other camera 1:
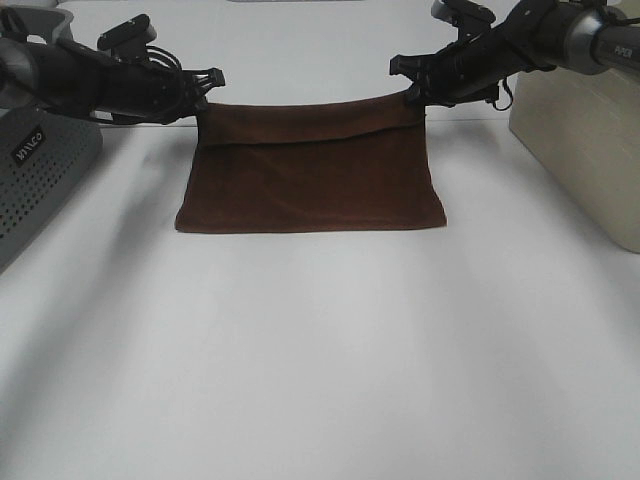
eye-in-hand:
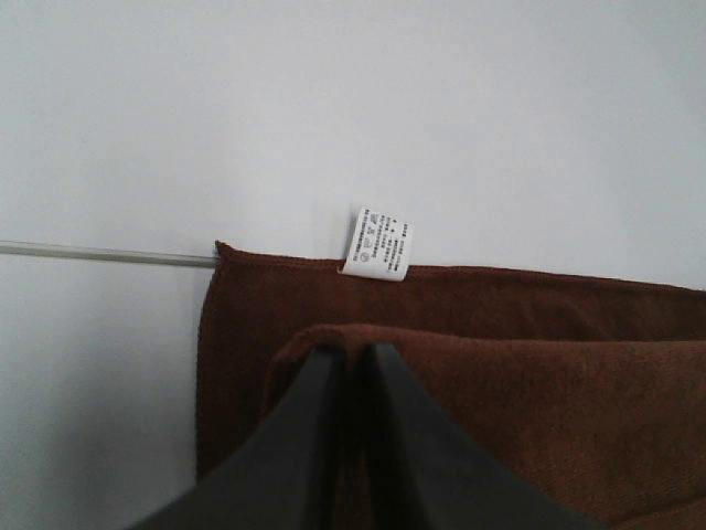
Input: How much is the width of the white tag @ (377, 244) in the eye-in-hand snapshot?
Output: 1.0 inches.
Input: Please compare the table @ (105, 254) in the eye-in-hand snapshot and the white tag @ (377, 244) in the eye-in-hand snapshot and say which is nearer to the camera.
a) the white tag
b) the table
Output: b)
